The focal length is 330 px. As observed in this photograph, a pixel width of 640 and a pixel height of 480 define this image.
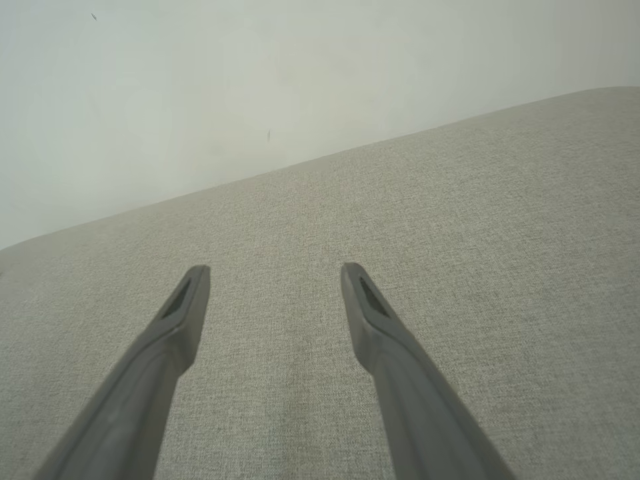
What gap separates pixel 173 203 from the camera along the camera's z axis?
0.435 m

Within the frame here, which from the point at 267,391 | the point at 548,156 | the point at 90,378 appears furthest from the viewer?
the point at 548,156

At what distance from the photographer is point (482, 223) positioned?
0.241 m

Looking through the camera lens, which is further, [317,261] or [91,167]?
[91,167]

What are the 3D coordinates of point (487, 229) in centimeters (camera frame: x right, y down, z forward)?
(11.4, -0.7, 23.4)

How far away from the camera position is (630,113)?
1.068ft

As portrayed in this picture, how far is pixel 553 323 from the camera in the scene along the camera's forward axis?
0.173 m

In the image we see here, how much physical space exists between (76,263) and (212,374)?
27.4cm

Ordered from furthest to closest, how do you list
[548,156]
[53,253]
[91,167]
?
[91,167] > [53,253] > [548,156]

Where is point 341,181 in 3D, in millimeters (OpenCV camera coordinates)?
(21, -61, 346)

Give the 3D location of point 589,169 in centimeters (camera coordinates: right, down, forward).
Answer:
(20.1, -5.2, 26.1)

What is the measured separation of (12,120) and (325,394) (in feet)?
2.384

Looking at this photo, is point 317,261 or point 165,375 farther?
point 317,261

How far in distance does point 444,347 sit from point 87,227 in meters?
0.492

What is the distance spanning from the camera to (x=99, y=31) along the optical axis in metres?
0.469

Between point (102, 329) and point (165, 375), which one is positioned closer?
point (165, 375)

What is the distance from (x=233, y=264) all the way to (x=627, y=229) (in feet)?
0.878

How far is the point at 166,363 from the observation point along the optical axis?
72mm

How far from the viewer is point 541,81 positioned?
52.3cm

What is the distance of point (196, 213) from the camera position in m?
0.377

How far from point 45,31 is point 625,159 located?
2.379 ft

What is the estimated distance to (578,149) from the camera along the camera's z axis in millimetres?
287

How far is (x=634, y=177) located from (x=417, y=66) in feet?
1.151
